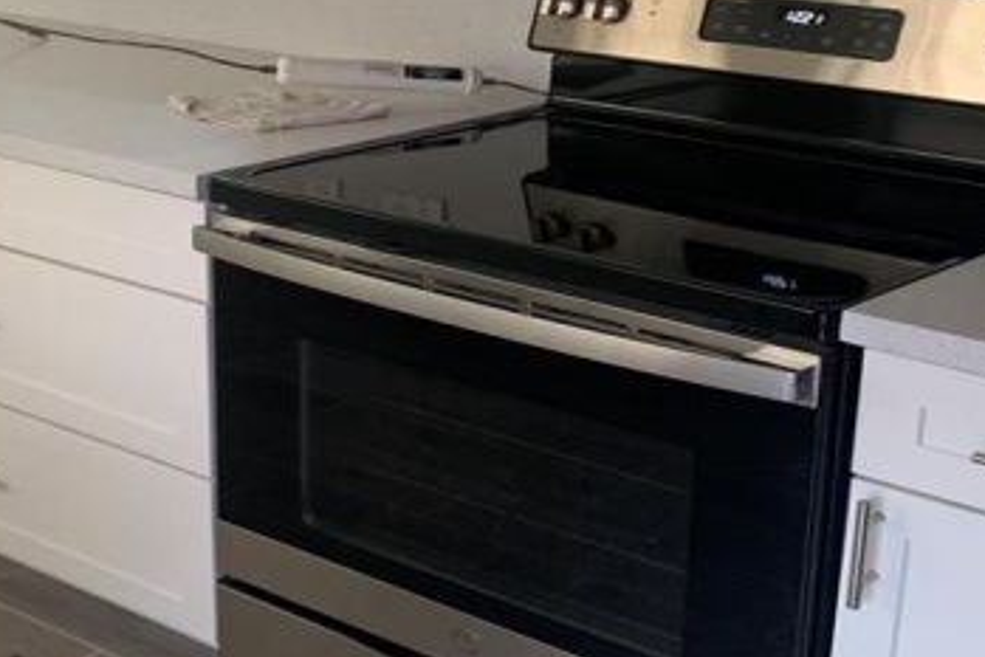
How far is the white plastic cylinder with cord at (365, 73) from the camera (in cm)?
255.3
